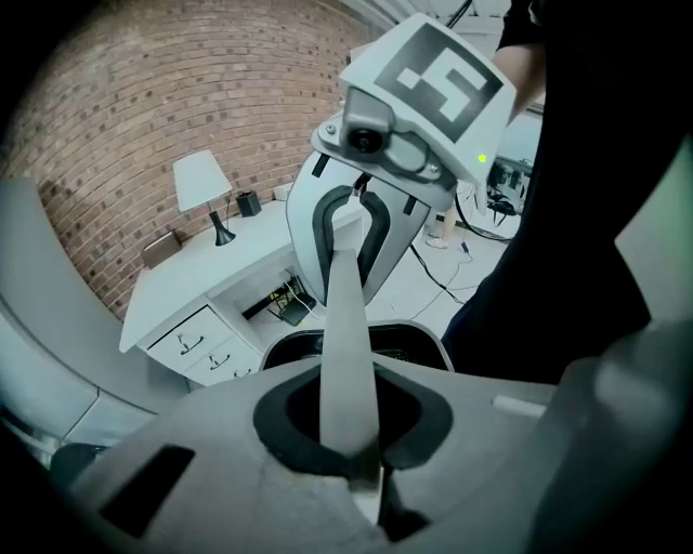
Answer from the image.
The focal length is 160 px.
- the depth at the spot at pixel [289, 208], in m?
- The spot at pixel [289, 208] sits about 0.10 meters away.
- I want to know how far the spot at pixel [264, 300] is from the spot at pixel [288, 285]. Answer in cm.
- That's roughly 23 centimeters.
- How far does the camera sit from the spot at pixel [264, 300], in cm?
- I'd estimate 124 centimeters.
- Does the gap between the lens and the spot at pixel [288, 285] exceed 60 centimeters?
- Yes
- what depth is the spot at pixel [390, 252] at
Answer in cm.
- Looks like 11 centimeters.
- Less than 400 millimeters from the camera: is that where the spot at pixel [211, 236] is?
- No
